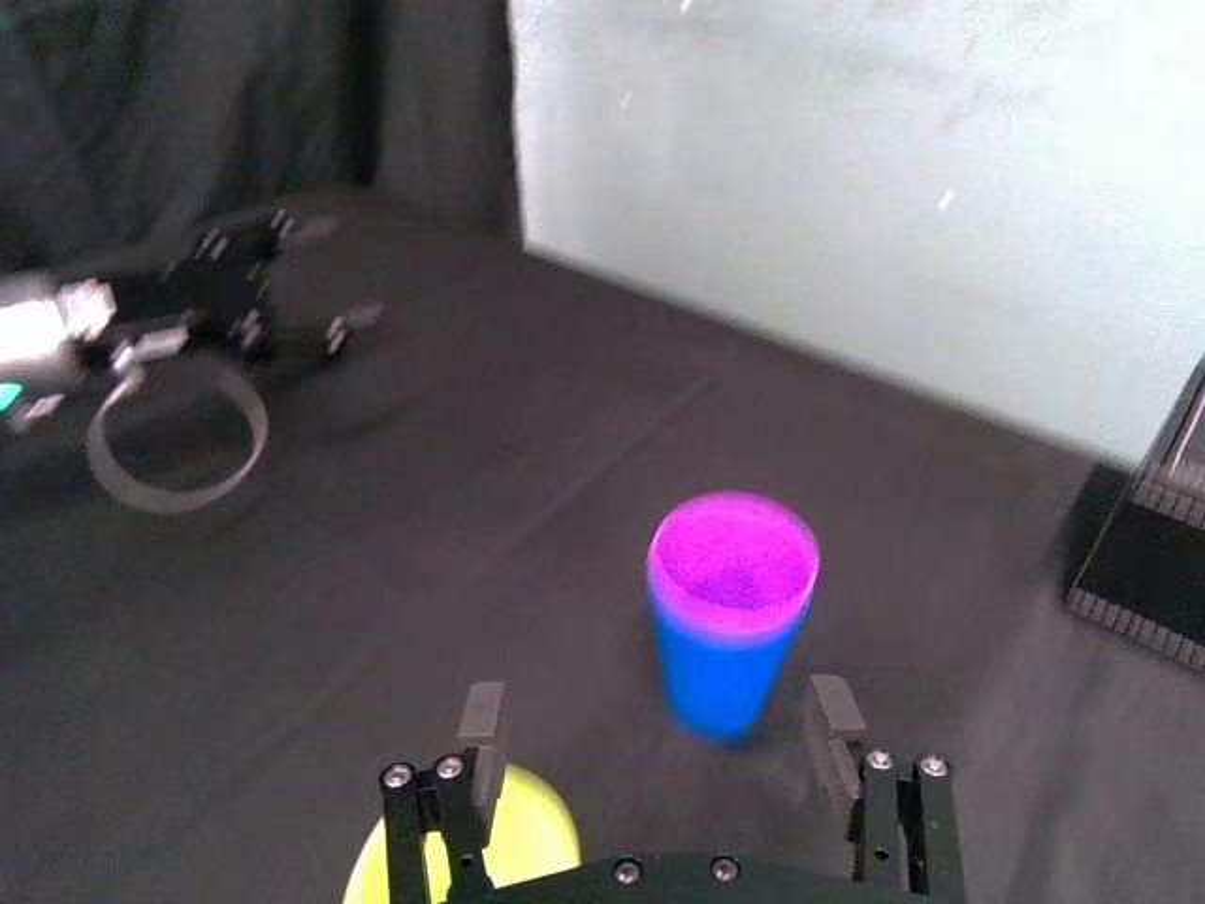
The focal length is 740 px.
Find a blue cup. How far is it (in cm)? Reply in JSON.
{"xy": [735, 556], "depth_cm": 32.0}
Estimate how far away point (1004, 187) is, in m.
0.670
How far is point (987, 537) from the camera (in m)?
0.424
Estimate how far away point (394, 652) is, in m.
0.368
